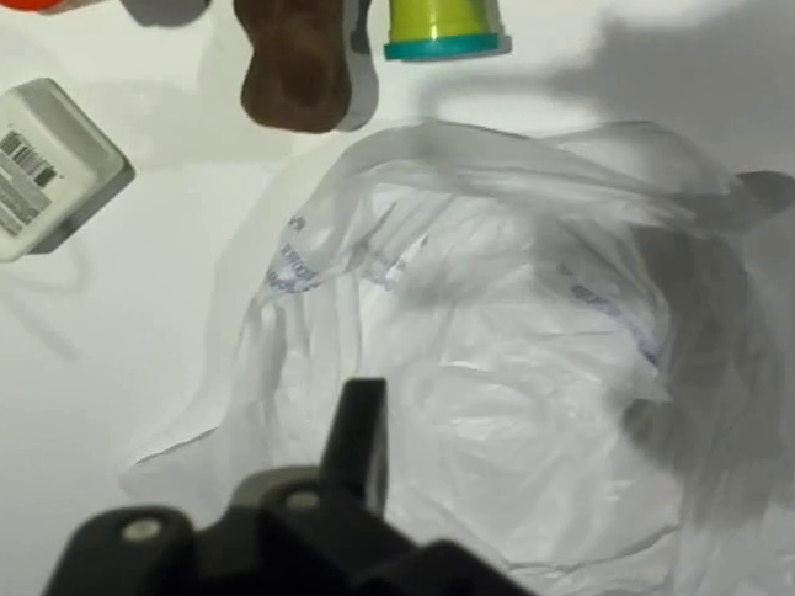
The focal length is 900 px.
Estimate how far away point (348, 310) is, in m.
0.46
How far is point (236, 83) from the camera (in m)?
0.43
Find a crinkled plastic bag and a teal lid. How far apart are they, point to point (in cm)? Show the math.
Crinkled plastic bag: at (506, 429), depth ≈ 48.9 cm
Teal lid: at (442, 49), depth ≈ 38.4 cm
Gap across the image ≈ 18.1 cm
Depth gap = 48.9 − 38.4 = 10.5 cm
Distance = √(gap across the image² + depth gap²) = √(18.1² + 10.5²) = 20.9 cm
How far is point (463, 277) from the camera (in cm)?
45.4
